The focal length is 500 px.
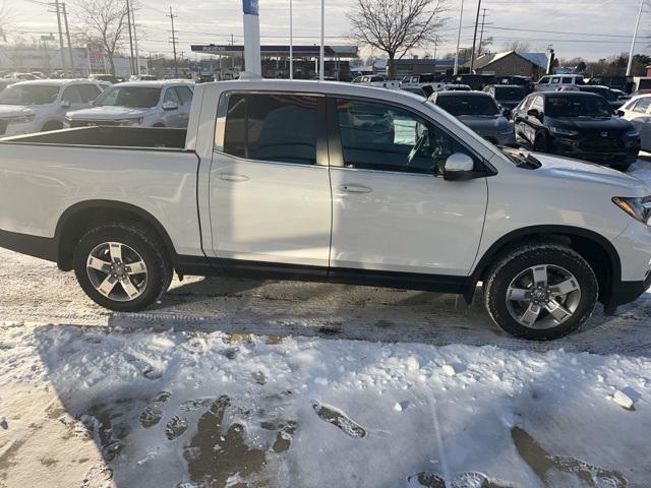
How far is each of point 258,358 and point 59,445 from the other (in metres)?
1.25

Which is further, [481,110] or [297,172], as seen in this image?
[481,110]

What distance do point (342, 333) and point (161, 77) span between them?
6819cm

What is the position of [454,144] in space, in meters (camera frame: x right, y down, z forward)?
(0.92, -0.71, 3.60)

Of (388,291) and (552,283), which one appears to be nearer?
(552,283)

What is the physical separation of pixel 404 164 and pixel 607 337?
7.03ft

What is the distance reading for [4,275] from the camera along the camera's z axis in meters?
4.99

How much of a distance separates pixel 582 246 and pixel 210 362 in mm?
2871

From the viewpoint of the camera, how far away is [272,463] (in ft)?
8.29

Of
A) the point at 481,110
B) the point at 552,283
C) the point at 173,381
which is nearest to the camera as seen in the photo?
the point at 173,381

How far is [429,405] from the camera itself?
117 inches

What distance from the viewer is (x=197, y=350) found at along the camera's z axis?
11.5ft

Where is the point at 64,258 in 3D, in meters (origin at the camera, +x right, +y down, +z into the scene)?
(-2.16, 0.12, 4.14)

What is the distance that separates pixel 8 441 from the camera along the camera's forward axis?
8.75ft

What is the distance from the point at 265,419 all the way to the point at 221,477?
1.47 ft

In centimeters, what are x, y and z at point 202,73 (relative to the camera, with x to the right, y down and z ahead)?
(-1756, -2441, 7181)

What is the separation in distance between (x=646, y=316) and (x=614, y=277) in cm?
100

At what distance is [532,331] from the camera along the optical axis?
3.80m

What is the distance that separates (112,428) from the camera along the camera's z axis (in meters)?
2.76

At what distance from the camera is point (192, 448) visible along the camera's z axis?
2607 millimetres

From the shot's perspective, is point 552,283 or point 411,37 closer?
point 552,283

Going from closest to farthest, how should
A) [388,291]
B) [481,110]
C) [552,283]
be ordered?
[552,283]
[388,291]
[481,110]

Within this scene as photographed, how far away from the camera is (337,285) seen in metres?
4.82
